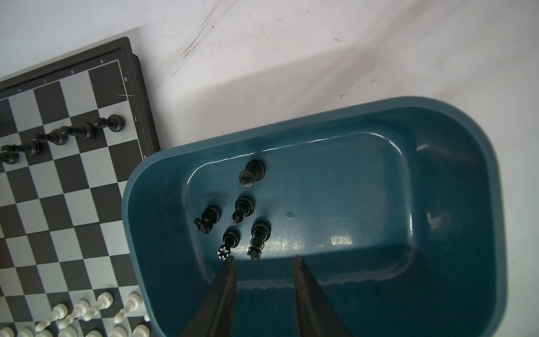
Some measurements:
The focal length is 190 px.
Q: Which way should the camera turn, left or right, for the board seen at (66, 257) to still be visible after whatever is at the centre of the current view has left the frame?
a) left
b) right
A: a) left
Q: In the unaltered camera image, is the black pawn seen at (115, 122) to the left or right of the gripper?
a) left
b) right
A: a) left
